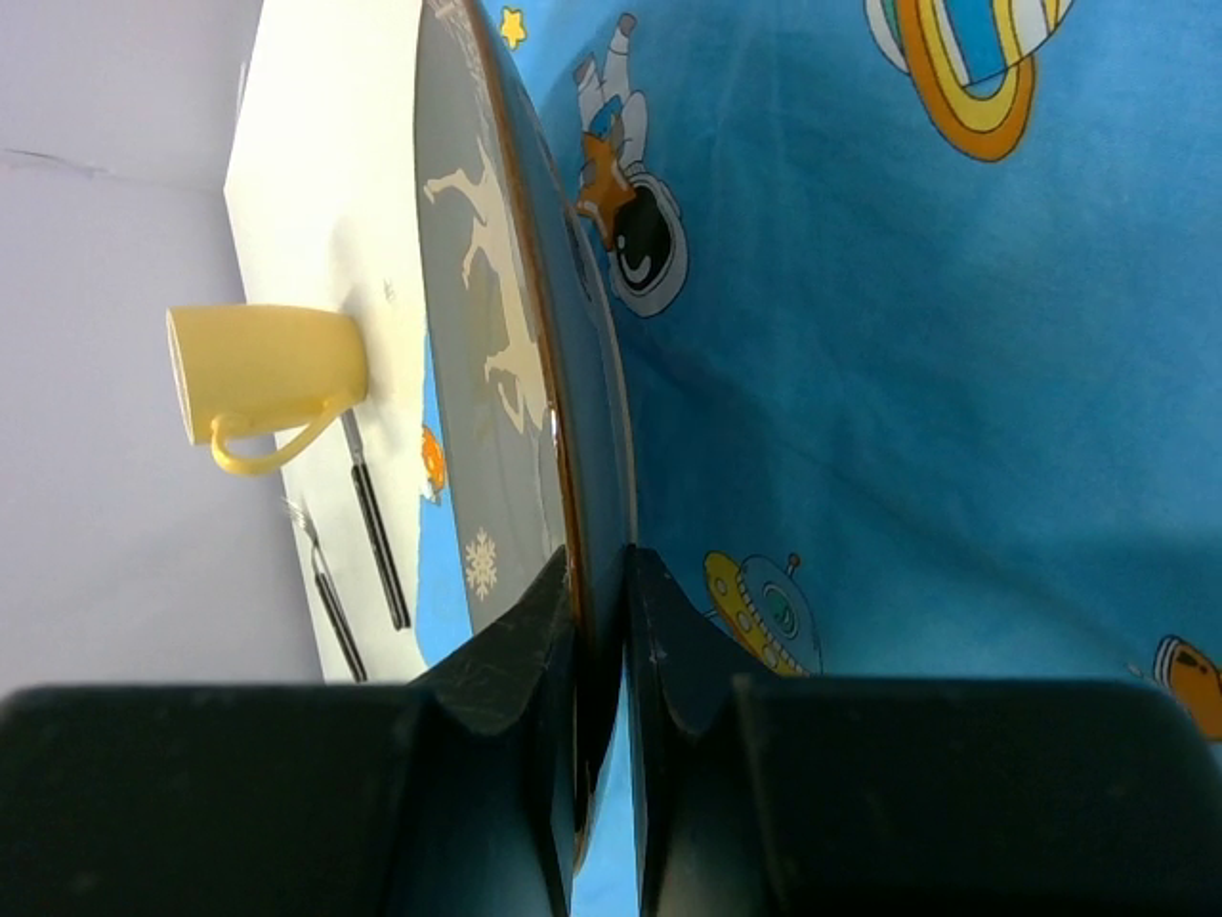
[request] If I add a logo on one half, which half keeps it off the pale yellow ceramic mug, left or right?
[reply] right
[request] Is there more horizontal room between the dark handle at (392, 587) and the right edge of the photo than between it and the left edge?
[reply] yes
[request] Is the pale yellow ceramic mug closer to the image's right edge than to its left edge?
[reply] no
